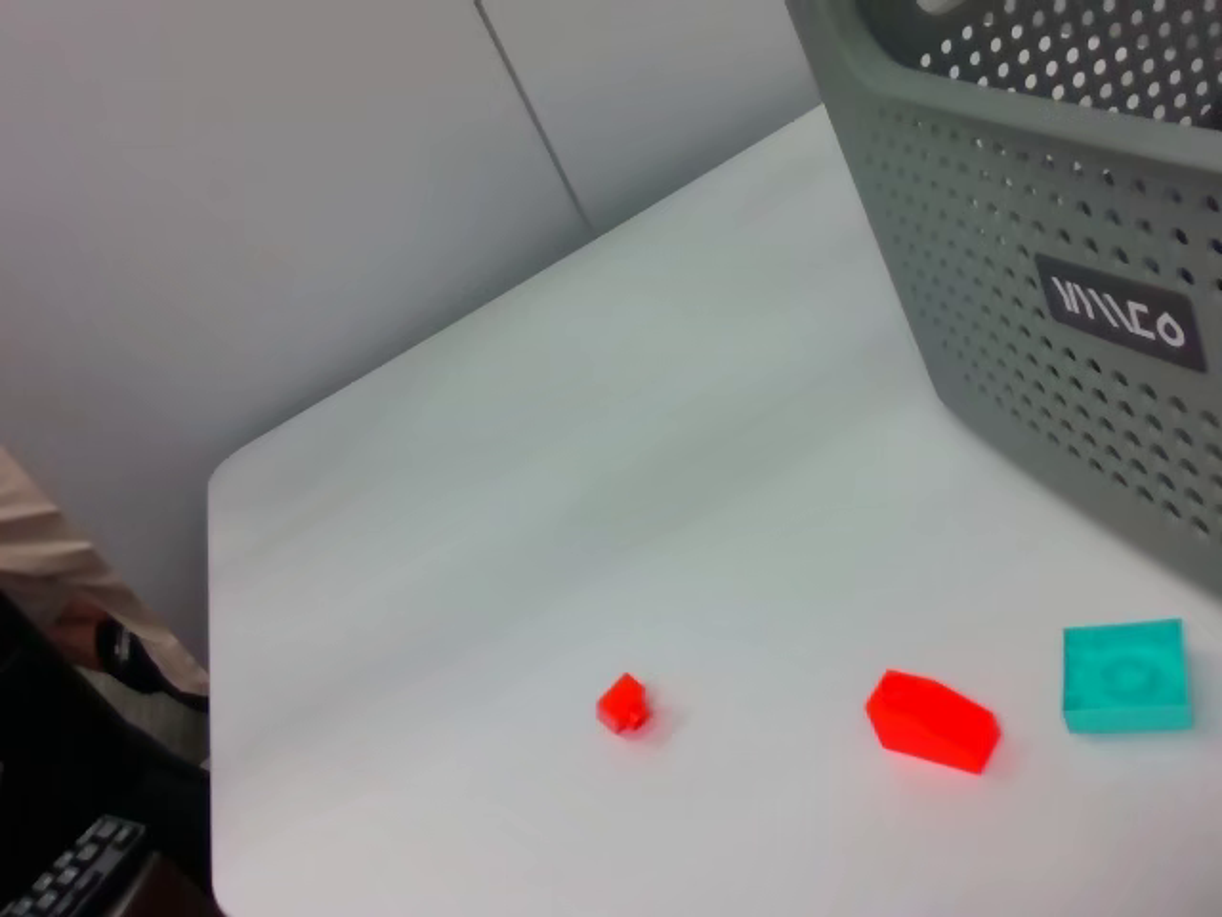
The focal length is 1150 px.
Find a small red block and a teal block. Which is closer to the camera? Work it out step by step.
Small red block: pixel (623, 702), depth ≈ 38.9 cm
Teal block: pixel (1121, 677), depth ≈ 31.5 cm
Depths: 31.5 < 38.9
Closer to the camera: teal block
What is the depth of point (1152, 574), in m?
0.350
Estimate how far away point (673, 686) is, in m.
0.403
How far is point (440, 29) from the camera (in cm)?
71.3
